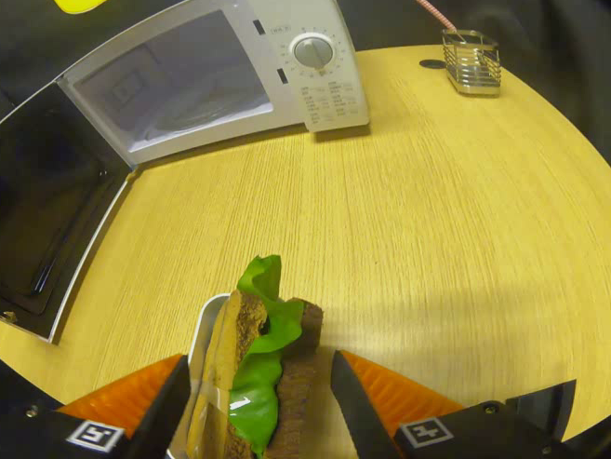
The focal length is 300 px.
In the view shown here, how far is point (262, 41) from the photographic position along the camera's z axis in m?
0.28

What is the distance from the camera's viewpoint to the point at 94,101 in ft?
1.14

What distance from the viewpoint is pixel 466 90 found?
0.35 meters

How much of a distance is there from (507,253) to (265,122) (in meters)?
0.33

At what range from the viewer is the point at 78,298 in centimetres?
32.0

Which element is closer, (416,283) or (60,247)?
(416,283)

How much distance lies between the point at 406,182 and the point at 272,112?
0.658 feet

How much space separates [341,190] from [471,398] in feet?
0.81

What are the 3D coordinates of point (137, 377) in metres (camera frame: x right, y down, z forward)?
(-0.067, 0.070, 0.096)

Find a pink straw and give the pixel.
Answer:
[433, 12]

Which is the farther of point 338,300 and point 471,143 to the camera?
point 471,143

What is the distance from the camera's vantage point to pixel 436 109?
1.161 feet

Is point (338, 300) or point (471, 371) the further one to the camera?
point (338, 300)

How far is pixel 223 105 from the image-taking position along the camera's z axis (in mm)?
420

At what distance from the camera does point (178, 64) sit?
0.35 metres

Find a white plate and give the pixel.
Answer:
(201,341)

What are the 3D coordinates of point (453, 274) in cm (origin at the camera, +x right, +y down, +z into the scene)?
(11.9, 3.9, 22.0)

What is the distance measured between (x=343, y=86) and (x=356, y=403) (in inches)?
12.63

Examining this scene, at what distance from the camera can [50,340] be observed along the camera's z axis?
0.26 meters
